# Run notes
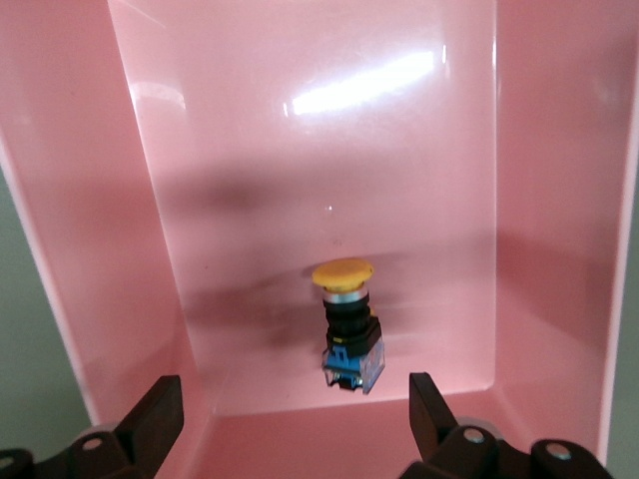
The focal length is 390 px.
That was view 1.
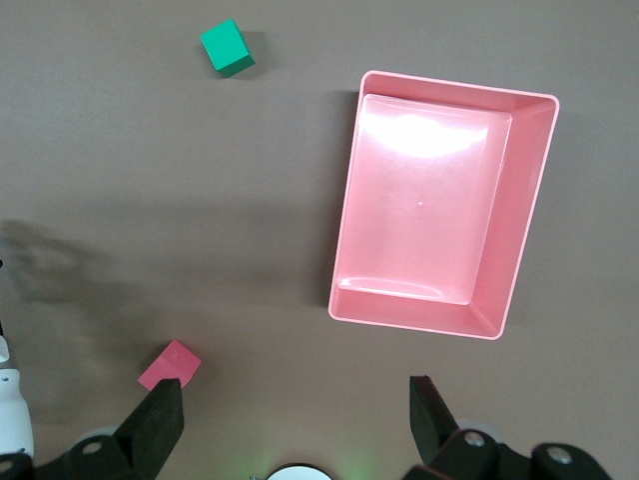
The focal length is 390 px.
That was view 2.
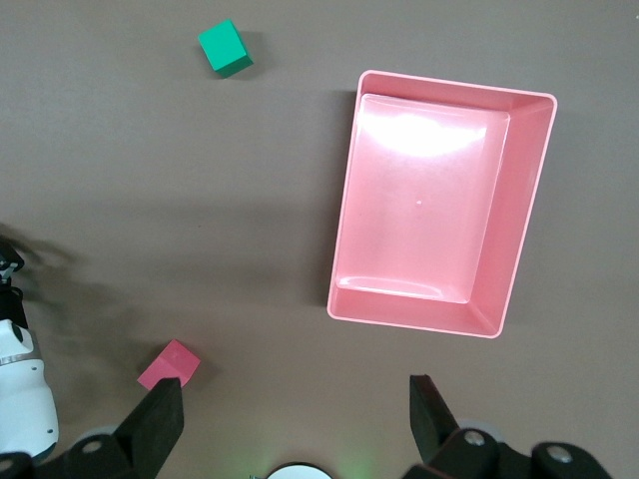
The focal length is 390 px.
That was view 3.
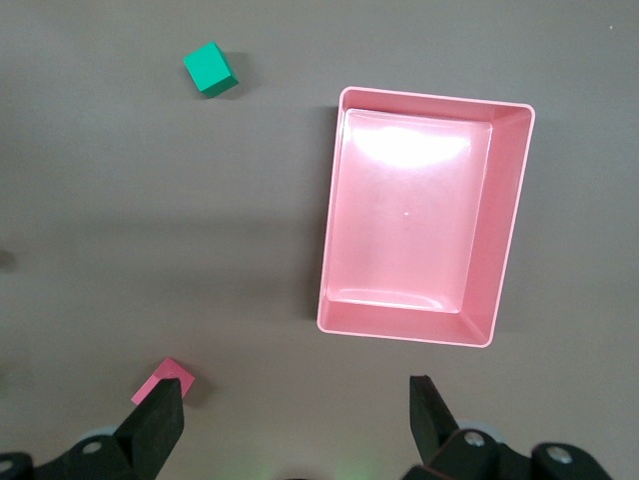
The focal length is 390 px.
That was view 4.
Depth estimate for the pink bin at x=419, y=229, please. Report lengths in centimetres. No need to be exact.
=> 60
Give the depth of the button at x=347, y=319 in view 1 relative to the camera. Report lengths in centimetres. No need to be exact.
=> 24
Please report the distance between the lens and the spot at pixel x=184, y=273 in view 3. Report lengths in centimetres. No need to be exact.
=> 63
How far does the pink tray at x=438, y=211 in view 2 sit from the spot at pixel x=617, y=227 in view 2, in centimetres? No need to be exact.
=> 28
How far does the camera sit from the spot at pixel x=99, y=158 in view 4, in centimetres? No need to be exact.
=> 59
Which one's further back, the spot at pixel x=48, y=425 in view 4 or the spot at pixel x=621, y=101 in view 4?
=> spot at pixel x=48, y=425 in view 4
